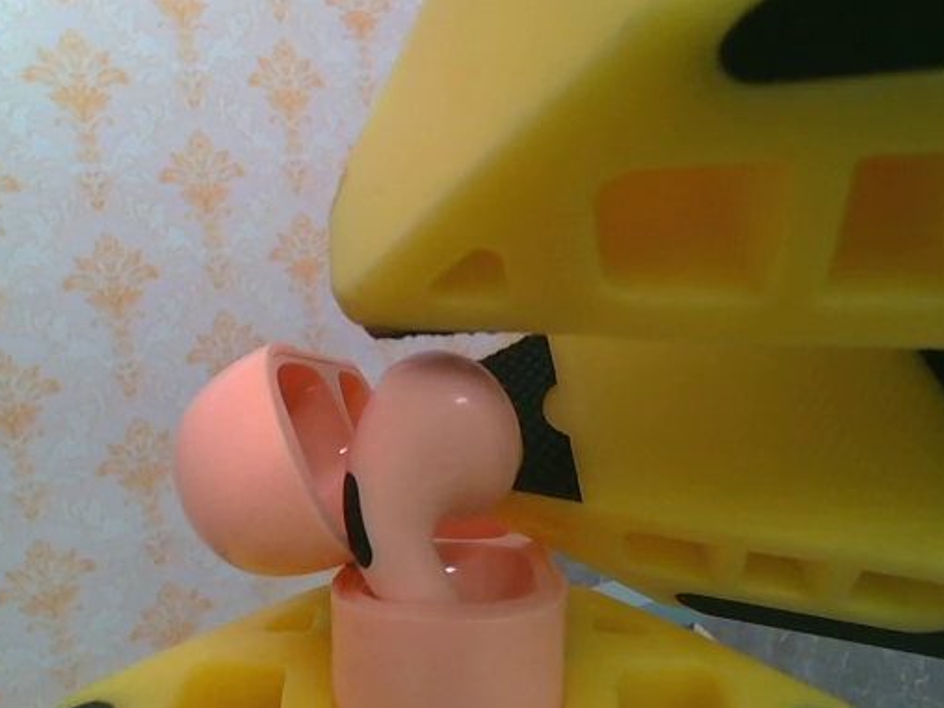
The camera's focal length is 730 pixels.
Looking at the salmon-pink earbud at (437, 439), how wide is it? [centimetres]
1.3 cm
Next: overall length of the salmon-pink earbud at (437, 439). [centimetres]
2.1 cm
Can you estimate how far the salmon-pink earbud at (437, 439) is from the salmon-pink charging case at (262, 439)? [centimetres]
1.4 cm
